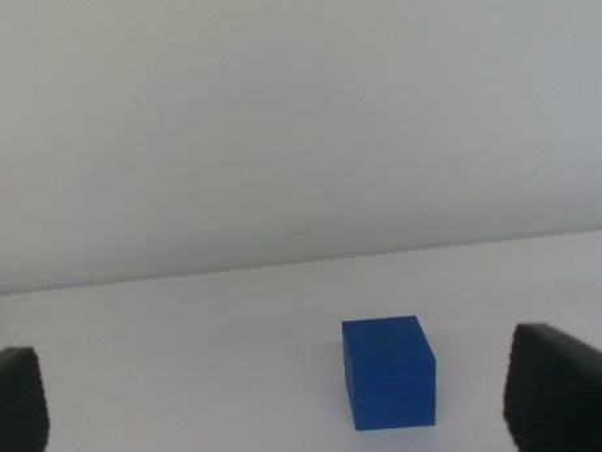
With the gripper as reference, the blue cube sits to the right.
The fingertips would draw level with the blue cube after a forward move of 0.20 m.
